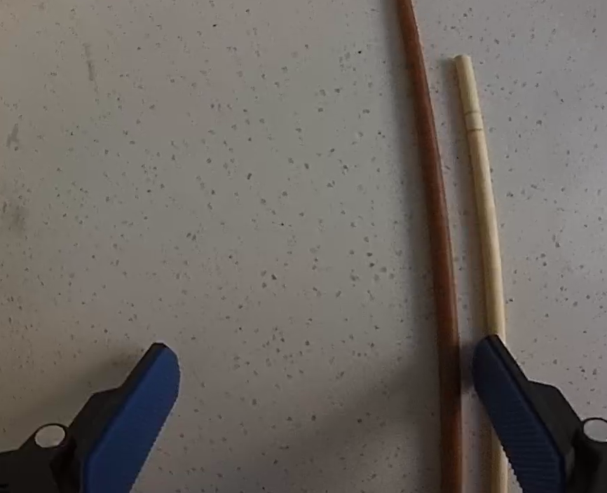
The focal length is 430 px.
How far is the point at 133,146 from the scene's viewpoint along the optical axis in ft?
0.437

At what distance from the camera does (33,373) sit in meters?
0.134

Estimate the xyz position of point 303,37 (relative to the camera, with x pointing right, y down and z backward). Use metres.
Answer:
(-0.001, -0.068, -0.129)

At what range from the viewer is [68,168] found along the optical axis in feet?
0.445

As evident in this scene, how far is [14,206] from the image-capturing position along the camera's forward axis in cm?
13.8

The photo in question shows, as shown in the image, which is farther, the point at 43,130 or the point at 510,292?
the point at 43,130

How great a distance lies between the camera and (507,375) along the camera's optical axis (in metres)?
0.092

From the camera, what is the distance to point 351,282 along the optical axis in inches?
4.85

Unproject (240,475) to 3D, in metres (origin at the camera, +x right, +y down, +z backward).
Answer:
(-0.021, 0.073, -0.124)

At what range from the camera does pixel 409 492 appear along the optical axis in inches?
4.64

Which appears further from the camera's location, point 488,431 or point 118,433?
point 488,431

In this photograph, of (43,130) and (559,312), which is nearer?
(559,312)

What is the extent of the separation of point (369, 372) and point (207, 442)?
57mm

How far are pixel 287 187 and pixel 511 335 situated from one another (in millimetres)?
81

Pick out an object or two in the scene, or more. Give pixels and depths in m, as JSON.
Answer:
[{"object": "shorter pale chopstick", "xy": [485, 202], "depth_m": 0.118}, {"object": "worktop", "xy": [194, 160], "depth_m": 0.130}, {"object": "longer dark brown chopstick", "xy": [432, 202], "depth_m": 0.120}]

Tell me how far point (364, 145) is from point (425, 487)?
108 mm

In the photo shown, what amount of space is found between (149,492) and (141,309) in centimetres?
6.6

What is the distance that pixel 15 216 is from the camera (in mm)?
138
